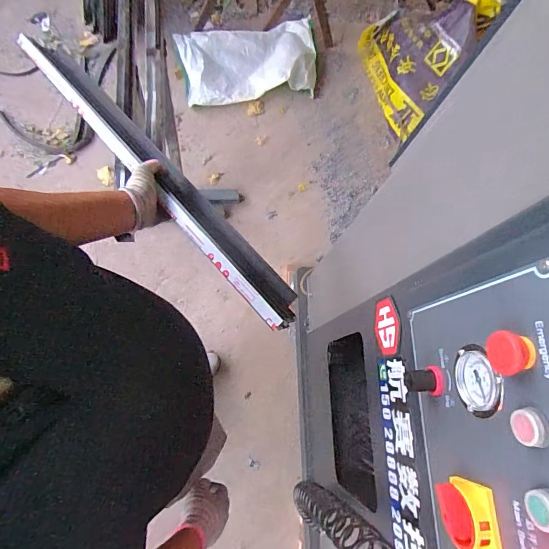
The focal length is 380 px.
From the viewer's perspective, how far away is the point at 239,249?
0.677 meters

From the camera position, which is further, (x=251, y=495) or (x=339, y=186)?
(x=339, y=186)

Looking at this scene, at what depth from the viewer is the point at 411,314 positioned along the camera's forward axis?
557 millimetres

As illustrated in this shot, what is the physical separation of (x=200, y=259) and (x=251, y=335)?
385 millimetres

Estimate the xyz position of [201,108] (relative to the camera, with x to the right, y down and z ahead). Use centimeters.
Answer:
(-34.8, -79.5, 182.0)

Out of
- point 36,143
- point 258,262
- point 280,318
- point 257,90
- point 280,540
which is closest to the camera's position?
point 280,318

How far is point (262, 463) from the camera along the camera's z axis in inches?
56.44

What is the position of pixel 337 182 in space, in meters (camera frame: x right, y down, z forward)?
(0.300, -0.442, 1.816)

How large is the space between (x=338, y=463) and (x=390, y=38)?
1.944 m

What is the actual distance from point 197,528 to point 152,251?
120.5cm

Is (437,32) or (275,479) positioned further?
(437,32)

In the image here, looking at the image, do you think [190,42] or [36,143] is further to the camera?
[190,42]

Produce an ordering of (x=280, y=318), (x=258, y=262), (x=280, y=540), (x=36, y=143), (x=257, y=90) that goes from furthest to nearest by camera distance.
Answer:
(x=257, y=90), (x=36, y=143), (x=280, y=540), (x=258, y=262), (x=280, y=318)

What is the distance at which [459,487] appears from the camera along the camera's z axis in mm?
409

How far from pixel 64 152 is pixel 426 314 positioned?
68.17 inches

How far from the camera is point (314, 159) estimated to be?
182.7 centimetres

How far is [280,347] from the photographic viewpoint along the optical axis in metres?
1.545

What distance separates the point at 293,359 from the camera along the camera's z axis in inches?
59.76

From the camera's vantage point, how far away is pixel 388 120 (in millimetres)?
1879

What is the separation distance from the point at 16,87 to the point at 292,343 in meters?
1.704

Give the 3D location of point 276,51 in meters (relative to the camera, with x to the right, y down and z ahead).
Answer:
(0.009, -1.140, 1.933)

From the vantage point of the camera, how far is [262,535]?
4.617 ft

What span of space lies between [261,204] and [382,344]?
1.164 metres
